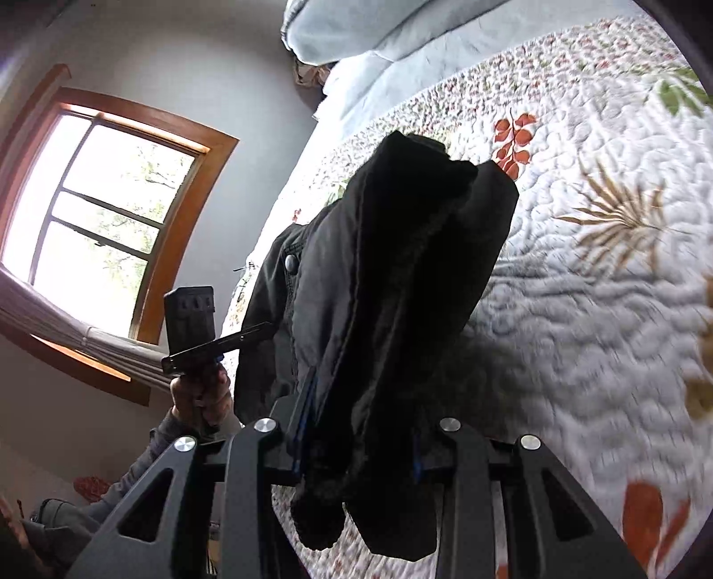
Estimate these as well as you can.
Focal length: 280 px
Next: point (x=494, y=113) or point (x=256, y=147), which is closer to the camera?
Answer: Point (x=494, y=113) is closest.
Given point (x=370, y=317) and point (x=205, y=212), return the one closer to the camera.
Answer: Point (x=370, y=317) is closer.
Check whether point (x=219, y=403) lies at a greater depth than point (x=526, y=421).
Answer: yes
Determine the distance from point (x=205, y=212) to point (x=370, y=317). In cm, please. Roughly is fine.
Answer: Roughly 160 centimetres in a straight line.
